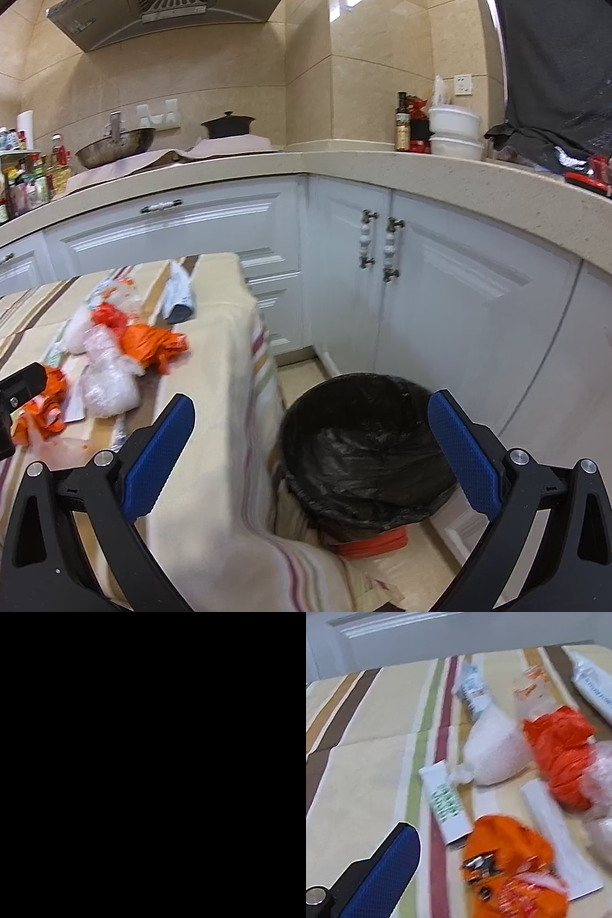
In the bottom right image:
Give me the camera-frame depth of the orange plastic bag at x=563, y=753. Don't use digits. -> Two hundred three millimetres.
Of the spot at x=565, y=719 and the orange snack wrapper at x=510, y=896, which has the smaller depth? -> The orange snack wrapper at x=510, y=896.
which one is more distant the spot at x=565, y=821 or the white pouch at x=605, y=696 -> The white pouch at x=605, y=696.
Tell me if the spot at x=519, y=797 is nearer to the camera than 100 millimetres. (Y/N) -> N.
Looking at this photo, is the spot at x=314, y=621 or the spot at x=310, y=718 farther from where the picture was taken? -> The spot at x=314, y=621.
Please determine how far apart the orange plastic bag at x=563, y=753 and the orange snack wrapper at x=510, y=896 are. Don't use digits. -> One hundred three millimetres.
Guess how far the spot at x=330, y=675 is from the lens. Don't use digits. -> Seven hundred sixteen millimetres.
